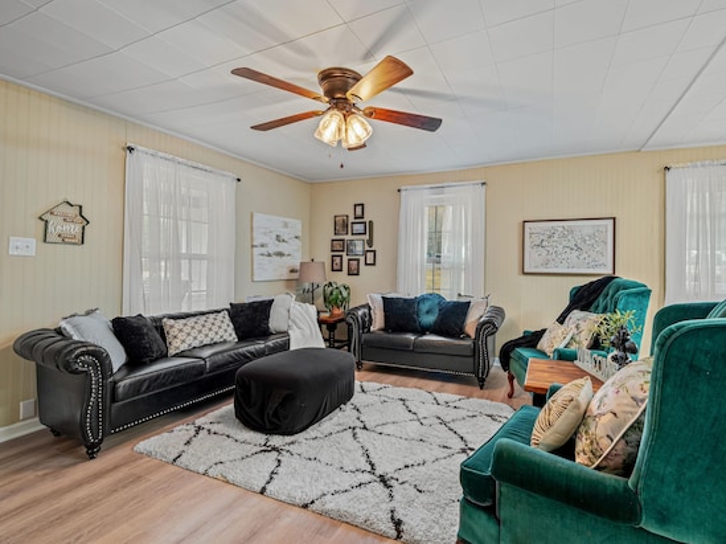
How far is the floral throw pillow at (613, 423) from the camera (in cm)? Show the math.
Edges: (646, 357), (620, 476)
True span ≈ 39.2 cm
Span in the image = √((646 - 620)² + (476 - 357)²) = 122 px
Focal length ≈ 360 px
Distance = focal length × true span / span in the image = 360 × 39.2 / 122 = 115.7 cm
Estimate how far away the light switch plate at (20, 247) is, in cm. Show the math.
Edges: (8, 246), (36, 246)
True span ≈ 20.0 cm
Span in the image = 36 - 8 = 28 px
Distance = focal length × true span / span in the image = 360 × 20.0 / 28 = 257.1 cm
